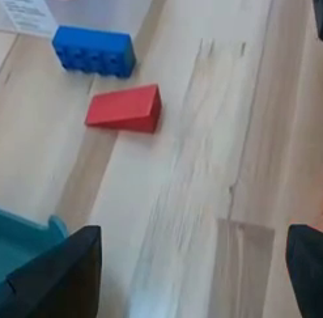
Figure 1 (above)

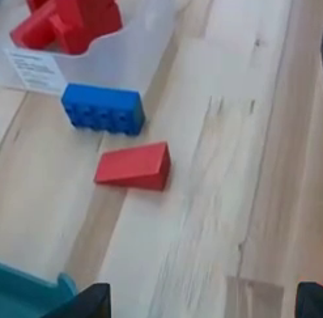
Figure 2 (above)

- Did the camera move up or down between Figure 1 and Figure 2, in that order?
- up
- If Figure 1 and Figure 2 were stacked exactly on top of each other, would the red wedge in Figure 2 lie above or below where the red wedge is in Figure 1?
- below
